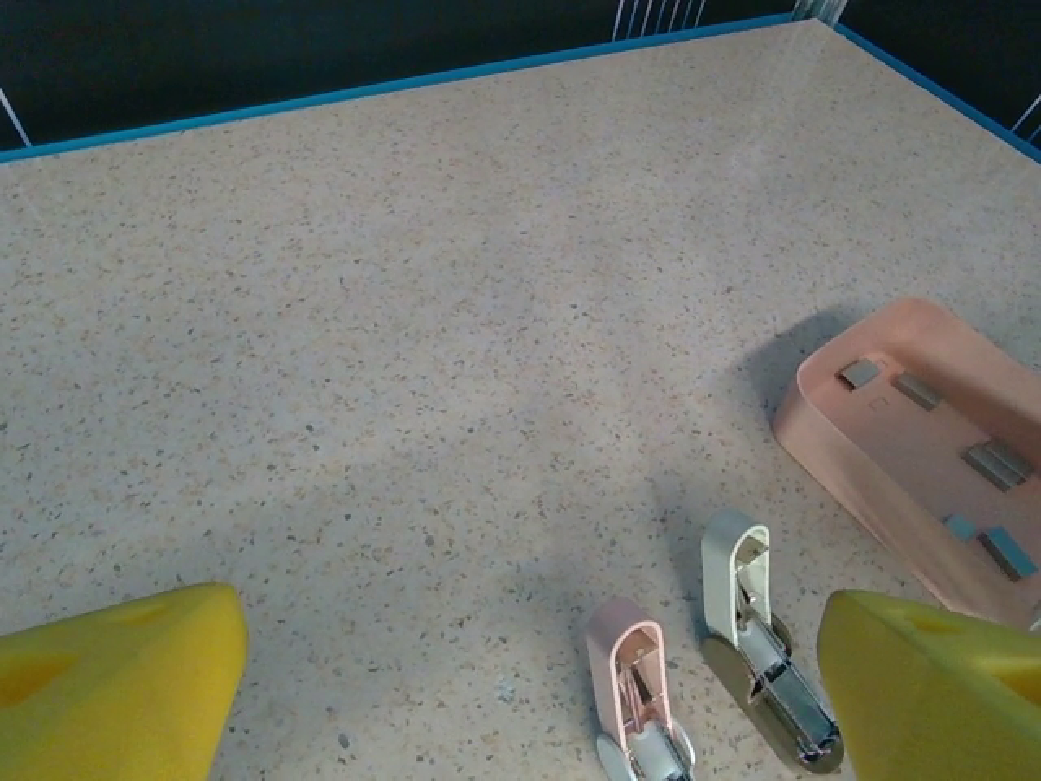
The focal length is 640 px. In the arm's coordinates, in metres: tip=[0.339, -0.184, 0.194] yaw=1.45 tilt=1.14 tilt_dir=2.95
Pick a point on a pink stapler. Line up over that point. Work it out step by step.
Pink stapler: pixel (641, 744)
Where the gripper would land: (456, 776)
Offset right in the picture ≈ 0.066 m
Offset up in the picture ≈ 0.010 m
Picture right, in the arm's axes = (cos(yaw), sin(yaw)) = (cos(1.45), sin(1.45)) = (0.121, 0.993)
Picture up, in the arm's axes = (-sin(yaw), cos(yaw)) = (-0.993, 0.121)
Move = offset right · picture right + offset up · picture up = 0.066 · (0.121, 0.993) + 0.010 · (-0.993, 0.121) = (-0.002, 0.067) m
Goal = tip + move = (0.339, -0.184) + (-0.002, 0.067) = (0.337, -0.117) m
Distance to move = √((-0.002)² + 0.067²) = 0.067 m
Already lined up (within 0.02 m)? 0.067 ≥ 0.02, so no
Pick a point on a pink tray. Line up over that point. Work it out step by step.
Pink tray: pixel (866, 467)
Where the gripper would land: (456, 776)
Offset right in the picture ≈ 0.180 m
Offset up in the picture ≈ 0.125 m
Picture right, in the arm's axes = (cos(yaw), sin(yaw)) = (cos(1.45), sin(1.45)) = (0.121, 0.993)
Picture up, in the arm's axes = (-sin(yaw), cos(yaw)) = (-0.993, 0.121)
Move = offset right · picture right + offset up · picture up = 0.180 · (0.121, 0.993) + 0.125 · (-0.993, 0.121) = (-0.102, 0.194) m
Goal = tip + move = (0.339, -0.184) + (-0.102, 0.194) = (0.237, 0.010) m
Distance to move = √((-0.102)² + 0.194²) = 0.219 m
Already lined up (within 0.02 m)? 0.219 ≥ 0.02, so no
